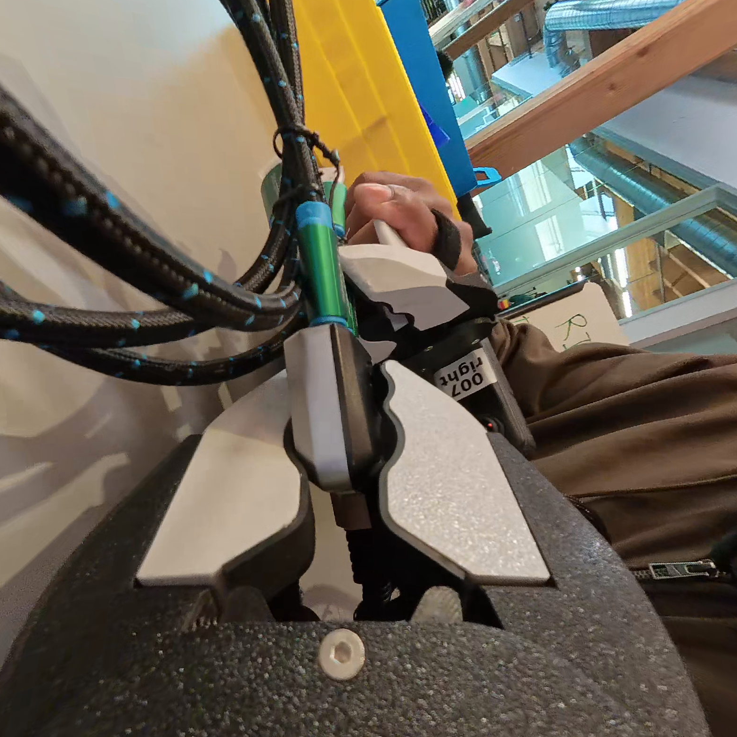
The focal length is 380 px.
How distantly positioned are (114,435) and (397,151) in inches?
14.61

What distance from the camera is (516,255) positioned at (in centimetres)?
433.4

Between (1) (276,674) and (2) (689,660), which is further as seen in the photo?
(2) (689,660)

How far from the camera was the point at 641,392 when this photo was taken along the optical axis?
1.132 ft

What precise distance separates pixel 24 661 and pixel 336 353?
0.07 meters

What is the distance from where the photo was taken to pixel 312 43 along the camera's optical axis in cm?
35.1

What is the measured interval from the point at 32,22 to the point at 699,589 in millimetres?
438

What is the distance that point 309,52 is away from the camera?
355 mm

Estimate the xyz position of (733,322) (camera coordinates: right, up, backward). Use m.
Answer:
(1.846, 0.213, -2.094)

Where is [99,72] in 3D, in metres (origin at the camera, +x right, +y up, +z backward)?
(-0.119, 0.128, -0.169)

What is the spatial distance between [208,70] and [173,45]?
0.03m

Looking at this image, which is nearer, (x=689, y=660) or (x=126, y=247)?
(x=126, y=247)

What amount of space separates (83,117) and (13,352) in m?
0.11

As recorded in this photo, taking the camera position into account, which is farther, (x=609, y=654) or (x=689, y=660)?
(x=689, y=660)

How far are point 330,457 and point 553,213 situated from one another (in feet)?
16.60

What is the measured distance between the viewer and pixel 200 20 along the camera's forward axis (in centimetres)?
28.3

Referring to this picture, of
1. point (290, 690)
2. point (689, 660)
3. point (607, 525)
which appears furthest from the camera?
point (607, 525)

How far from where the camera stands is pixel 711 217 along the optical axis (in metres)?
3.05

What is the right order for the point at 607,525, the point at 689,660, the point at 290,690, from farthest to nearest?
the point at 607,525 > the point at 689,660 > the point at 290,690

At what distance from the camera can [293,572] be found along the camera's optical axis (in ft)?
0.24

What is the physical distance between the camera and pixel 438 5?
530.7cm

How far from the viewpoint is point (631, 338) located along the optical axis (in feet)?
7.20

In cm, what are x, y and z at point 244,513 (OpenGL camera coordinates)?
(-2.4, -2.8, -7.0)
